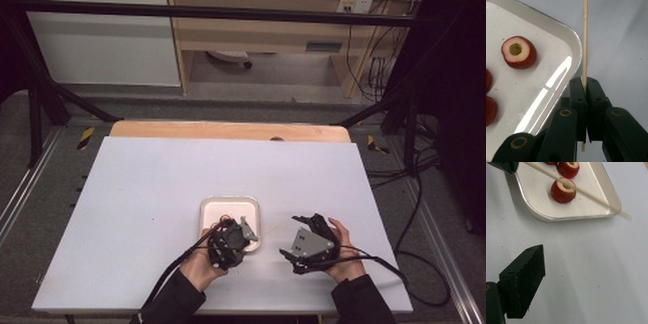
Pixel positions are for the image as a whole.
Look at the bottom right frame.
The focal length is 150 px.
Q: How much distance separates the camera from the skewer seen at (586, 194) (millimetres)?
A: The camera is 213 mm from the skewer seen at (586, 194).
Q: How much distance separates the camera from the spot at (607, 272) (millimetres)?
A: The camera is 181 mm from the spot at (607, 272).
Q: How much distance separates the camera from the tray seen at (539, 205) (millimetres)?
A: The camera is 173 mm from the tray seen at (539, 205).
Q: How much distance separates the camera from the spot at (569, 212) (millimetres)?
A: The camera is 189 mm from the spot at (569, 212).
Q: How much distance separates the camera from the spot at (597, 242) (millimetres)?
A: The camera is 193 mm from the spot at (597, 242).
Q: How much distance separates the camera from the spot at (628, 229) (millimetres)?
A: The camera is 237 mm from the spot at (628, 229).
